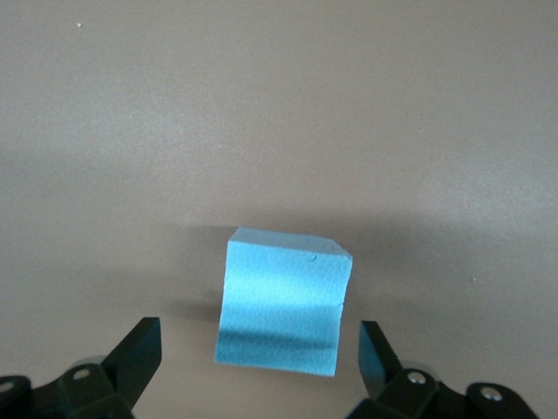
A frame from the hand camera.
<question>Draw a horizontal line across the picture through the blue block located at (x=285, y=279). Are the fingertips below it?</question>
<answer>yes</answer>
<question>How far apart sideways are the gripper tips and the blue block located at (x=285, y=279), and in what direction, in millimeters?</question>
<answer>12 right</answer>
